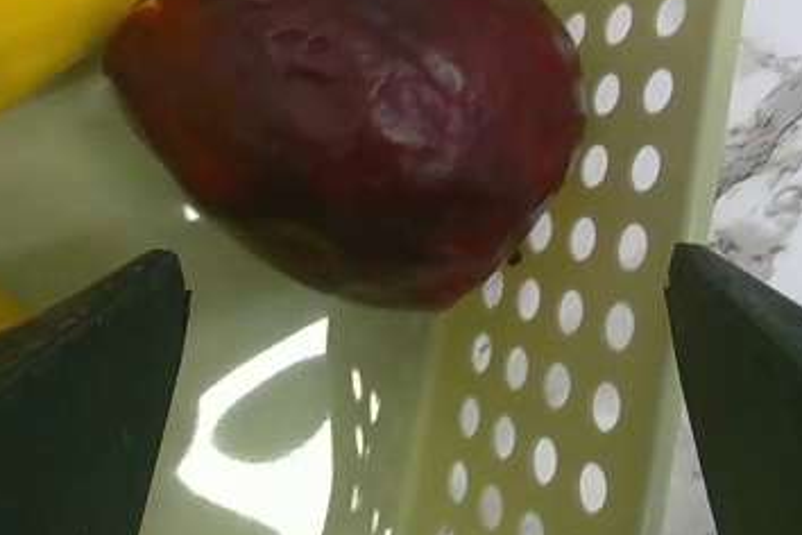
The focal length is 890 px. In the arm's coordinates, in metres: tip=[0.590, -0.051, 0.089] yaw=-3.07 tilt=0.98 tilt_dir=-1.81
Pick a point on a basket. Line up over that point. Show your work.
Basket: pixel (399, 502)
Where the gripper would land: (408, 264)
Error right in the picture ≈ 0.022 m
Error up in the picture ≈ -0.066 m
Picture right, in the arm's axes = (cos(yaw), sin(yaw)) = (cos(-3.07), sin(-3.07)) = (-0.997, -0.072)
Picture up, in the arm's axes = (-sin(yaw), cos(yaw)) = (0.072, -0.997)
Move = error right × picture right + error up × picture up = 0.022 × (-0.997, -0.072) + (-0.066) × (0.072, -0.997) = (-0.027, 0.064) m
New position = tip + move = (0.590, -0.051) + (-0.027, 0.064) = (0.563, 0.013) m
Distance to move = √((-0.027)² + 0.064²) = 0.069 m
Already lined up (within 0.02 m)? 0.069 ≥ 0.02, so no
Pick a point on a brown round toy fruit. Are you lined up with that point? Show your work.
Brown round toy fruit: pixel (354, 87)
Where the gripper would land: (408, 264)
Error right in the picture ≈ -0.012 m
Error up in the picture ≈ 0.030 m
Picture right, in the arm's axes = (cos(yaw), sin(yaw)) = (cos(-3.07), sin(-3.07)) = (-0.997, -0.072)
Picture up, in the arm's axes = (-sin(yaw), cos(yaw)) = (0.072, -0.997)
Move = error right × picture right + error up × picture up = -0.012 × (-0.997, -0.072) + 0.030 × (0.072, -0.997) = (0.014, -0.029) m
New position = tip + move = (0.590, -0.051) + (0.014, -0.029) = (0.604, -0.080) m
Distance to move = √(0.014² + (-0.029)²) = 0.032 m
Lined up (within 0.02 m)? 0.032 ≥ 0.02, so no
